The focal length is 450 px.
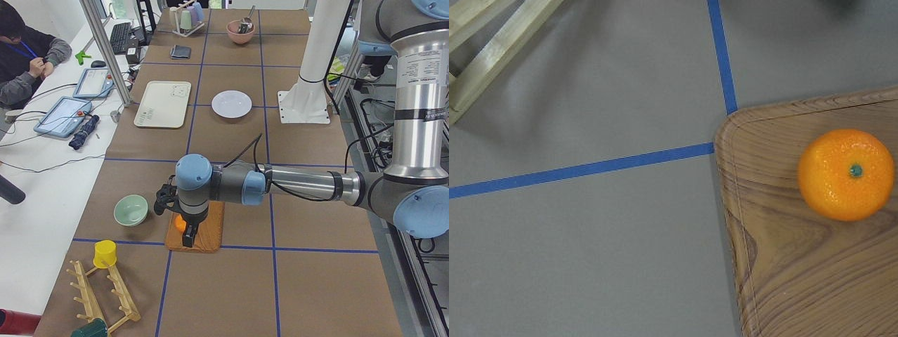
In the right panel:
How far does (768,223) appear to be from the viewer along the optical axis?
378mm

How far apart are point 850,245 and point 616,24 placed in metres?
0.287

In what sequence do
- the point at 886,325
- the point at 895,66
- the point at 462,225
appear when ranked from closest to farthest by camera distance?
the point at 886,325 → the point at 895,66 → the point at 462,225

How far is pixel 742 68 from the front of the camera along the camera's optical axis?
40.3 cm

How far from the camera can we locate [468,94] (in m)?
0.413

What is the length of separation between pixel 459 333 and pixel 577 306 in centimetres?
10.9

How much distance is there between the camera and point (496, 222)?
0.416 m

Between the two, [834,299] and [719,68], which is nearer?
[834,299]

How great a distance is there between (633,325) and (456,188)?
205 millimetres

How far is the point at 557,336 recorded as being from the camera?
39.9cm

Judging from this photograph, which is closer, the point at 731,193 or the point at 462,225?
the point at 731,193

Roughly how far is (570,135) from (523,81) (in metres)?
0.069

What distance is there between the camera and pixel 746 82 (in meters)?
0.401

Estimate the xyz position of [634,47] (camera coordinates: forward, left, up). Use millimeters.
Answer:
(416, 35, 111)

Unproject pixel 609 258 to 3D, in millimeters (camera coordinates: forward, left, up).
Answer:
(400, 56, -80)

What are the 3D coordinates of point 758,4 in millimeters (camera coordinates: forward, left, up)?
(407, -77, 150)

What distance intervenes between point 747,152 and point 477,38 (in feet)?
0.899

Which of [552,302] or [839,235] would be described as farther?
[552,302]

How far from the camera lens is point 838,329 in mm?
363

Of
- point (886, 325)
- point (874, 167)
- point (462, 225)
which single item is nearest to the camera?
point (874, 167)

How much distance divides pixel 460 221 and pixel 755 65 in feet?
0.992

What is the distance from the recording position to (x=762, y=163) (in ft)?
1.257

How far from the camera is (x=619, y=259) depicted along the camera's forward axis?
0.399 m
